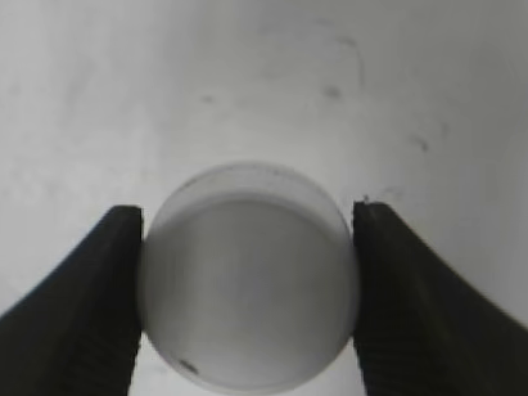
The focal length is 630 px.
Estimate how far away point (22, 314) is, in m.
0.082
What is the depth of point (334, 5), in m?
0.164
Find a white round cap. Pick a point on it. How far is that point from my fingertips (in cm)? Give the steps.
Where the fingertips would meet: at (249, 253), depth: about 12.1 cm
White round cap: at (249, 277), depth: about 10.3 cm
Forward = object depth - fingertip depth = 10.3 - 12.1 = -1.8 cm
Right of the fingertips: about 0.0 cm
Down from the fingertips: about 0.0 cm
Total distance = sqrt(forward^2 + right^2 + down^2) = sqrt((-1.8)^2 + 0.0^2 + 0.0^2) = 1.8 cm
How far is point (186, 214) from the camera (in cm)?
10.3
